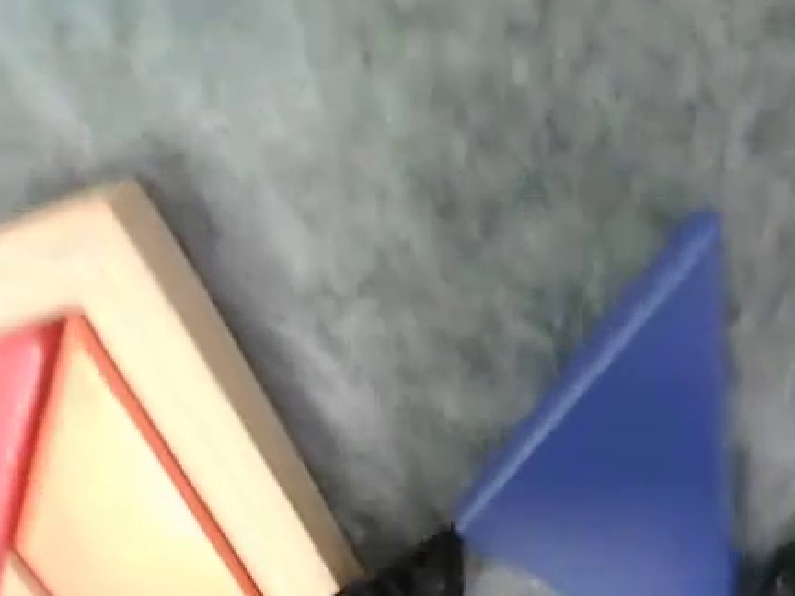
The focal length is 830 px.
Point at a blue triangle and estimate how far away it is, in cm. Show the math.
Position in the image: (602, 497)
Edge pixels: (493, 457), (727, 449)
Apparent size = √((727 − 493)² + (457 − 449)²) = 234 px
True size ≈ 3.2 cm
Depth = focal length × true size ÷ apparent size = 830 × 3.2 ÷ 234 = 11.4 cm
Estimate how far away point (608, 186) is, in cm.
9.8
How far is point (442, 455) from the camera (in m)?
0.121
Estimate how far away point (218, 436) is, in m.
0.115
